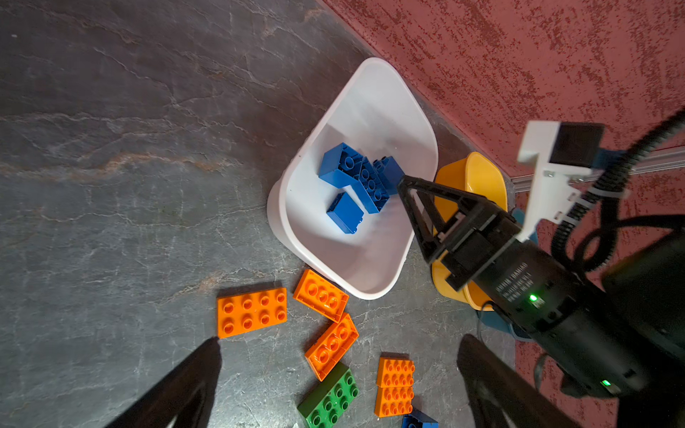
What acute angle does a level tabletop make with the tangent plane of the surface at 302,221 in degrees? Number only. 1
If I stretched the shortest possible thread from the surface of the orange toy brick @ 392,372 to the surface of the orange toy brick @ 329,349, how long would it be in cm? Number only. 6.3
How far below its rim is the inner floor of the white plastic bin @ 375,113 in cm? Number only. 6.3
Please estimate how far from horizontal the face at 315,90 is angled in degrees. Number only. 0
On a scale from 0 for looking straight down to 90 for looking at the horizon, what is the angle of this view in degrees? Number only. 38
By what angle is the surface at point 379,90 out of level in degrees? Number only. 82
